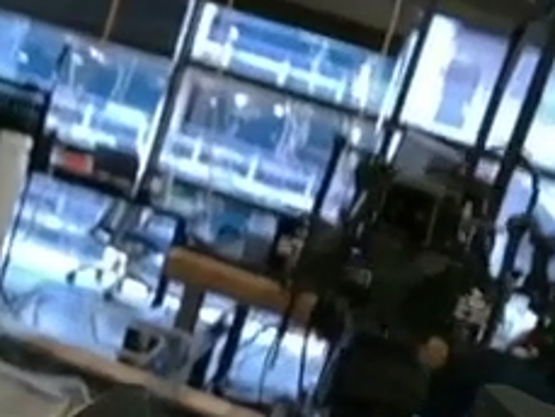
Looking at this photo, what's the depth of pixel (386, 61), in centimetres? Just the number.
458.7

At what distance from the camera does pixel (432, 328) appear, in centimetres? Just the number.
55.8

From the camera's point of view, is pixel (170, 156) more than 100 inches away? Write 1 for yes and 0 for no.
1

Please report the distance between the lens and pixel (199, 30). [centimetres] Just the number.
461.7

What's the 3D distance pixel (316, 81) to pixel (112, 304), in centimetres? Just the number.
176.8

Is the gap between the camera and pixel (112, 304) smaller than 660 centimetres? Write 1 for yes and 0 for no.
1

